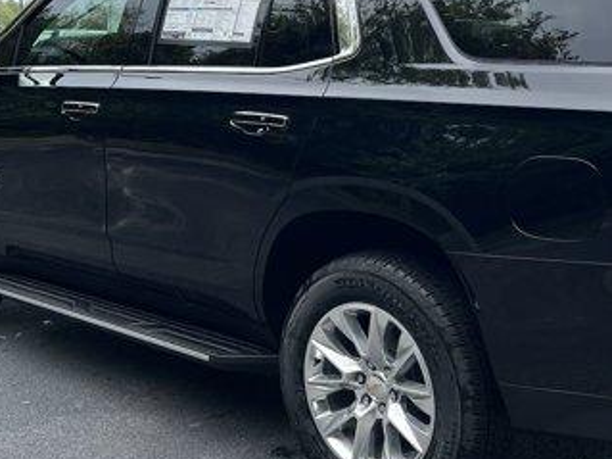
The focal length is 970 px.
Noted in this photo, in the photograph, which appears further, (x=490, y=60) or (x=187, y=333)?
(x=187, y=333)

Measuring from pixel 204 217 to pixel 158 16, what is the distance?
0.86 metres

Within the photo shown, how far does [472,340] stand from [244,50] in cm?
133

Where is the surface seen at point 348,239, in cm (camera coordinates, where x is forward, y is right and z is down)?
(319, 14, 3)

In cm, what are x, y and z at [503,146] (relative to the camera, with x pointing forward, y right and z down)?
(260, 54, -22)

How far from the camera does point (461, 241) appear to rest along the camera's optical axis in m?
2.70

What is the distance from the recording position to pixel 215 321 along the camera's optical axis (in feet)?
12.1

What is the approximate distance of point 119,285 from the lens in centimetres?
403

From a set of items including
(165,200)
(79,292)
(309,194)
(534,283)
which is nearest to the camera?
(534,283)

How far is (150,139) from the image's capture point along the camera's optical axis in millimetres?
3675

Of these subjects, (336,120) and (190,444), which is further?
(190,444)

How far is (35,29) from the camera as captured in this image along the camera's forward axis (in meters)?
4.46

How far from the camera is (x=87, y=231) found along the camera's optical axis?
13.4 feet

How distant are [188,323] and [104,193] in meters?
0.62

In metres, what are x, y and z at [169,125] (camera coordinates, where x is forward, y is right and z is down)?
(3.59, -0.49, -0.38)

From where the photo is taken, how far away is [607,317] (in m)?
2.46

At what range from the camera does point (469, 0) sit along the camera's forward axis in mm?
2842

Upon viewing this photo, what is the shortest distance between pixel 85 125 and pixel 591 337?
2.30m

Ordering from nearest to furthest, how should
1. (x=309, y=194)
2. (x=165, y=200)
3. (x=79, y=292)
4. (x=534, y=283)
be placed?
(x=534, y=283)
(x=309, y=194)
(x=165, y=200)
(x=79, y=292)

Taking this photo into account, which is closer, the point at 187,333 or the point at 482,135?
the point at 482,135

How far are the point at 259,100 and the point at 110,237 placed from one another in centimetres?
104

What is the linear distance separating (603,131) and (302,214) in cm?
108

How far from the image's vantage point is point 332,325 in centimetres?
313
